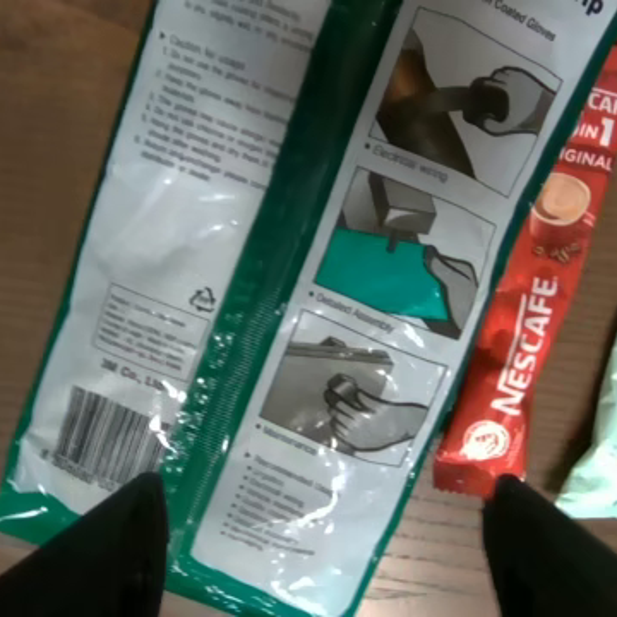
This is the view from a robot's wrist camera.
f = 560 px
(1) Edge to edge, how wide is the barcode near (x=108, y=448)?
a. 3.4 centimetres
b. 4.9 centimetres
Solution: a
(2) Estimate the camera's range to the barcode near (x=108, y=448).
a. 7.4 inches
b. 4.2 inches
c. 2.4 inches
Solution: a
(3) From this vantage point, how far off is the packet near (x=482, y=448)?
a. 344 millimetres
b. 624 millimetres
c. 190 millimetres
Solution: c
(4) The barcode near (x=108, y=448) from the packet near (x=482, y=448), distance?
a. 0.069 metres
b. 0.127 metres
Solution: b
